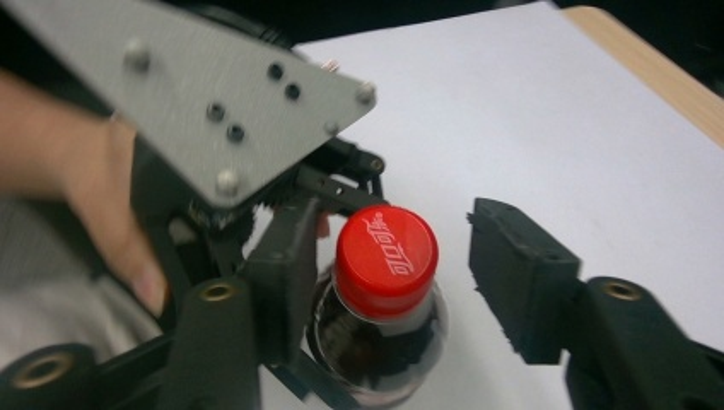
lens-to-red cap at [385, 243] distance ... 11.1 cm
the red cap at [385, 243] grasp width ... 2.9 cm
